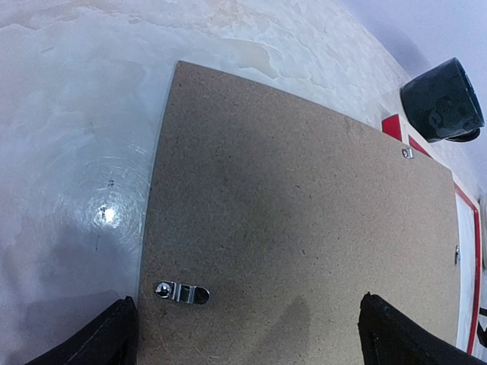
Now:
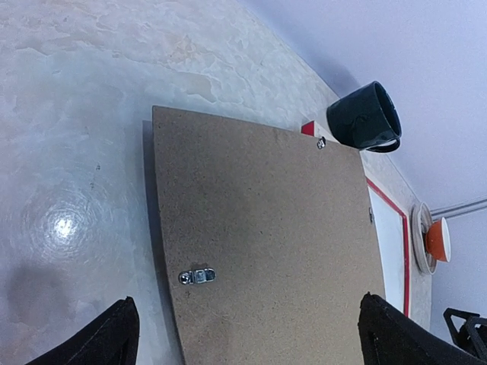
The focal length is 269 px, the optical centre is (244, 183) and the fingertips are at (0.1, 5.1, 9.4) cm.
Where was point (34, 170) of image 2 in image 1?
[17, 195]
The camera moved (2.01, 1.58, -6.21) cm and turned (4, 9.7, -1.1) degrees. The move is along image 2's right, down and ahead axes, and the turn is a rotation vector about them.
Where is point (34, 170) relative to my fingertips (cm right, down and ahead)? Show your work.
Same point in image 1: (17, 195)
Lens distortion: noticeable, but triangulation still works here
Corrected for the turn = (17, 195) rotated by (-4, -9.7, 1.1) degrees = (-77, 212)
Parallax in x = -77 - 34 = -111 px
Pixels from centre = -77 - 244 = -321 px
Depth = (focal length * move right - pixels from centre * move ahead) / parallax = (269 * 2.01 - (-321) * (-6.21)) / (-111) = (540.69 - 1993.41) / (-111) = -1452.72 / (-111) = 13.1 cm
Right of the camera ≈ -12.9 cm
Down from the camera ≈ -0.8 cm
Offset = (right, down, depth) - fingertips = (-12.9, -0.8, 13.1) - (0.1, 5.1, 9.4) = (-13.0, -5.9, 3.7) cm
Between the fingers? no
